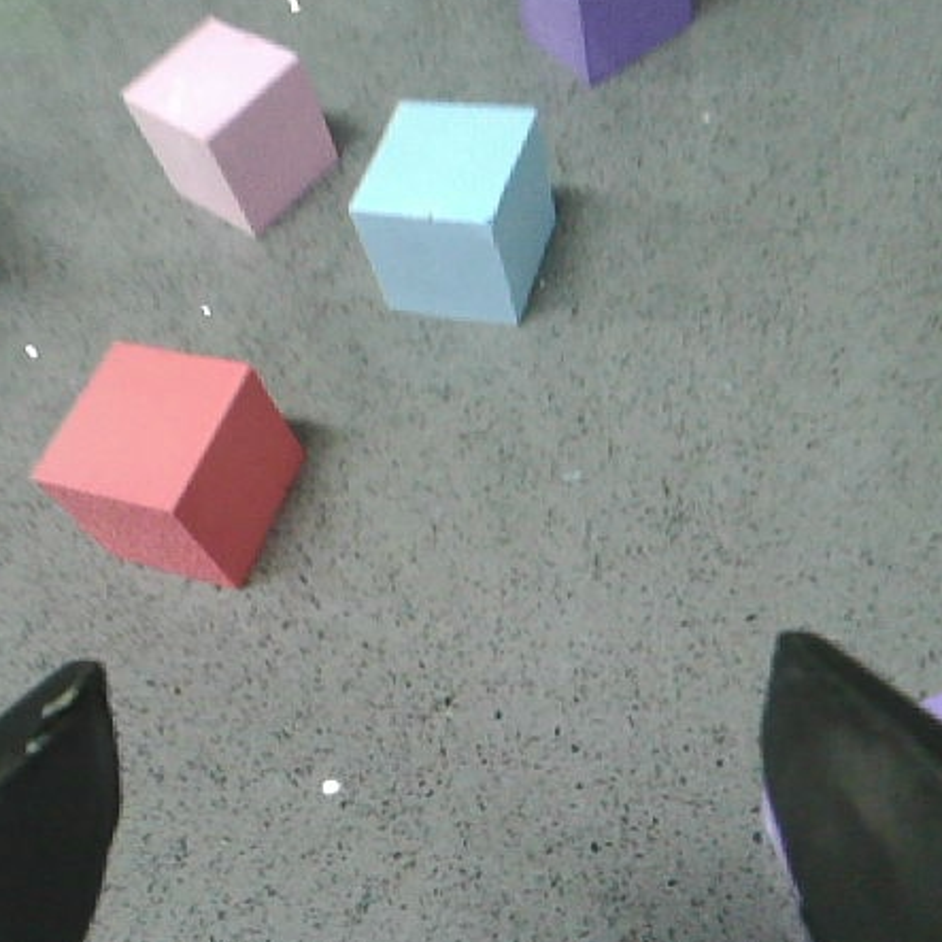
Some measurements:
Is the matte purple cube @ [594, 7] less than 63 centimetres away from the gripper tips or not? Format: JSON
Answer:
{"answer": true}
